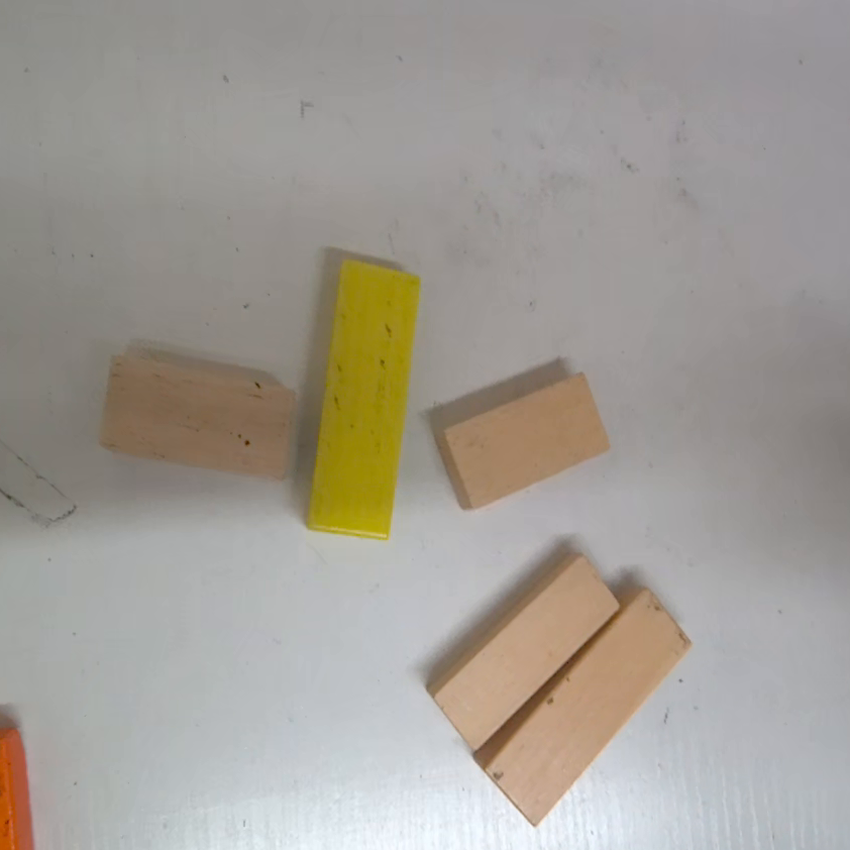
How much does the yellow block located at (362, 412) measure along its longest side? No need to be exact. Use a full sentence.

The longest visible dimension of the yellow block located at (362, 412) is 0.09 metres.

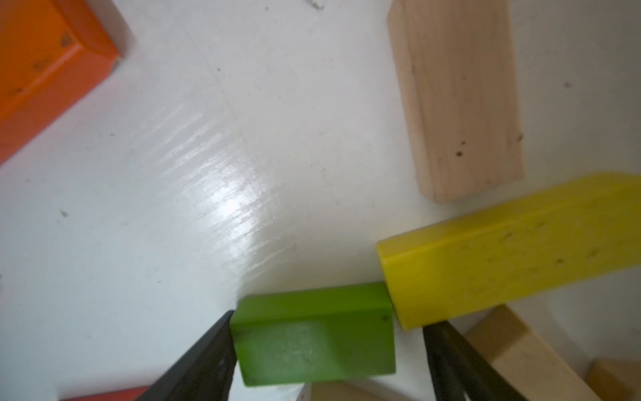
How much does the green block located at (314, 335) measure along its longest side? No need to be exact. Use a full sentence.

The longest visible dimension of the green block located at (314, 335) is 0.06 metres.

